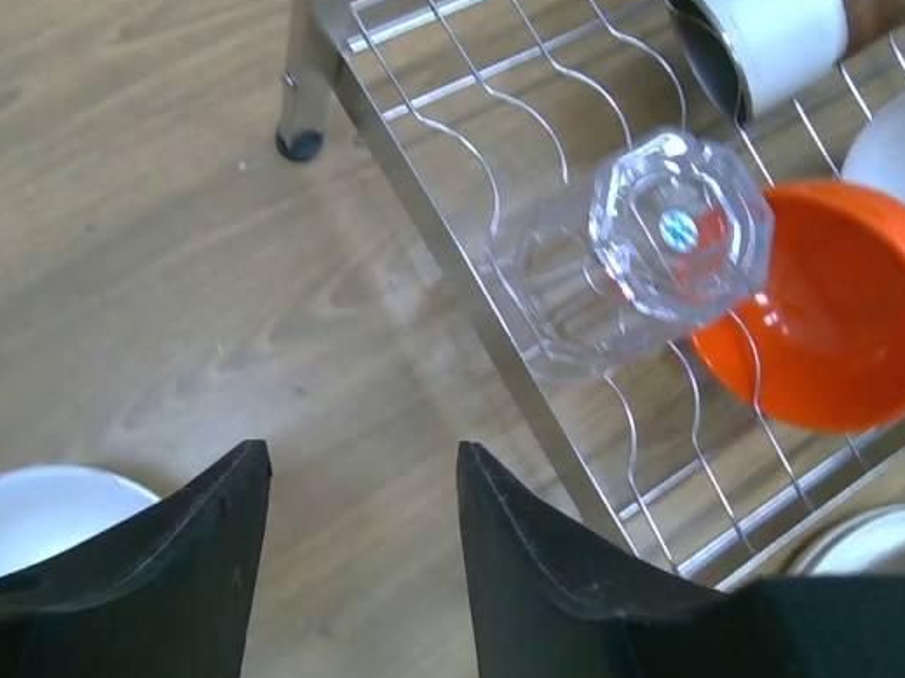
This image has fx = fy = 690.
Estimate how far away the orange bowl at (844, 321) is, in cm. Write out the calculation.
True size ≈ 10.2 cm
Edges: (783, 420), (895, 200)
Size in the image = √((895 - 783)² + (420 - 200)²) = 247 px
Distance from the camera = focal length · true size / size in the image = 690 · 10.2 / 247 = 28.5 cm
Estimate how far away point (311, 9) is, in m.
0.236
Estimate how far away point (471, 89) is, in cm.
36.9
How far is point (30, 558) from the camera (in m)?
0.277
